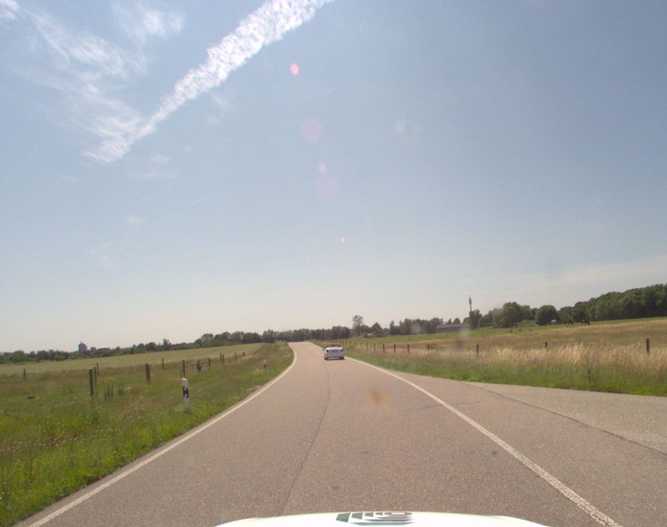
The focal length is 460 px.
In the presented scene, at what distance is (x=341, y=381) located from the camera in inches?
714

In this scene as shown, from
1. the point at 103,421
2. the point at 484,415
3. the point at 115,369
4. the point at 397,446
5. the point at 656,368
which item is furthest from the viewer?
the point at 115,369

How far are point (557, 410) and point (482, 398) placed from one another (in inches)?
98.6

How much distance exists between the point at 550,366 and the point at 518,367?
1.30 metres

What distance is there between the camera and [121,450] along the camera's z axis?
743 centimetres

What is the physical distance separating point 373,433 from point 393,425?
2.75ft

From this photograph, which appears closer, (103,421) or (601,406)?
(601,406)

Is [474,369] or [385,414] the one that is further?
[474,369]

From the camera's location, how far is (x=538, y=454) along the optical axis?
5414mm

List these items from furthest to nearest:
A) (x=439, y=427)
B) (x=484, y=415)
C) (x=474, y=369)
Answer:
(x=474, y=369) → (x=484, y=415) → (x=439, y=427)

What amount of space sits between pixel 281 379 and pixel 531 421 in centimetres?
1641

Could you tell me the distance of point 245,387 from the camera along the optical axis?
20665mm

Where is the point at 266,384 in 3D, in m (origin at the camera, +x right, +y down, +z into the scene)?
(-3.13, 5.65, 21.59)

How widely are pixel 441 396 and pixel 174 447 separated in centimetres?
684

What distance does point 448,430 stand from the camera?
7168 millimetres

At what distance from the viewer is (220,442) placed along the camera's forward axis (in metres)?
7.94

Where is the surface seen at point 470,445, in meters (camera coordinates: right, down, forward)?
(1.95, 2.53, 6.14)

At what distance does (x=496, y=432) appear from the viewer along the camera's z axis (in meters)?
6.87

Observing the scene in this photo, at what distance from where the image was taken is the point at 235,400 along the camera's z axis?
15.1 meters

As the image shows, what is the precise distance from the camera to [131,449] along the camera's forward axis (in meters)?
7.69

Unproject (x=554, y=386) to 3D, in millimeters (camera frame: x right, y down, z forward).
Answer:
(6350, 3459, 12497)

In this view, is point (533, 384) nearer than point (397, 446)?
No

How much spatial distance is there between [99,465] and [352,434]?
12.2ft
